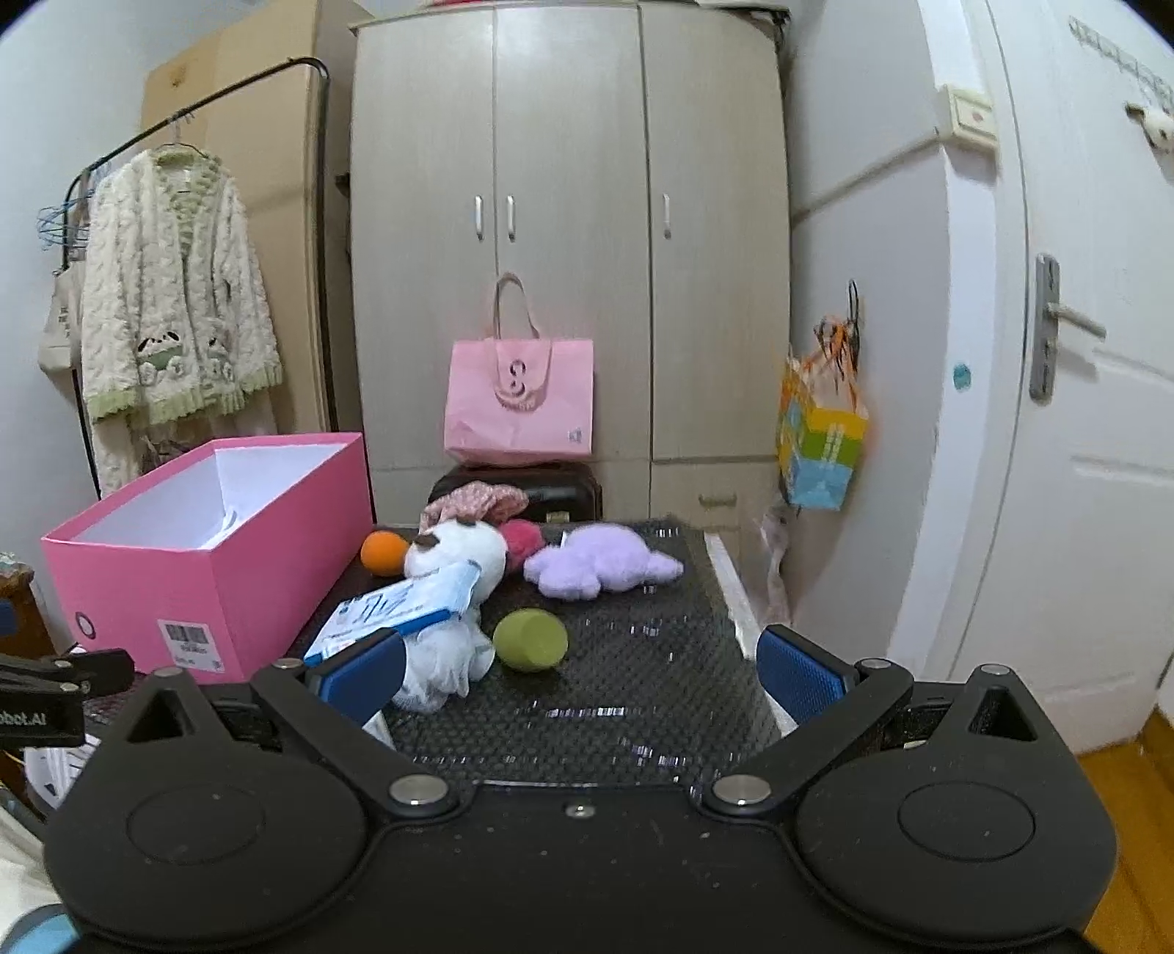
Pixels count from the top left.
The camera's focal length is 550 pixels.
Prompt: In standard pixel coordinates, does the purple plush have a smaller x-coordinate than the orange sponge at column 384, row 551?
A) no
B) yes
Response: A)

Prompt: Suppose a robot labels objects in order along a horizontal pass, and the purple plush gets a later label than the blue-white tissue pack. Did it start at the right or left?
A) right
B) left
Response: B)

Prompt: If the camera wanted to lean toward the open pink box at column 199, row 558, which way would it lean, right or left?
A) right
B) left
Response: B)

